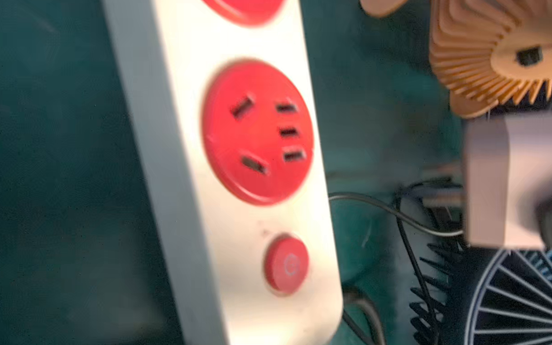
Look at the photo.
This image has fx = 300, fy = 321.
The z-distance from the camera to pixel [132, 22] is 0.073 m.
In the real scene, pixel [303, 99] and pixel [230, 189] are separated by 0.030 m, point to point.
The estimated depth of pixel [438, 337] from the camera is 0.143 m.
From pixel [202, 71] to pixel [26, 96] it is 0.039 m.
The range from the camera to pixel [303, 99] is 0.082 m.
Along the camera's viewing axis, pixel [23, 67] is 0.076 m out.
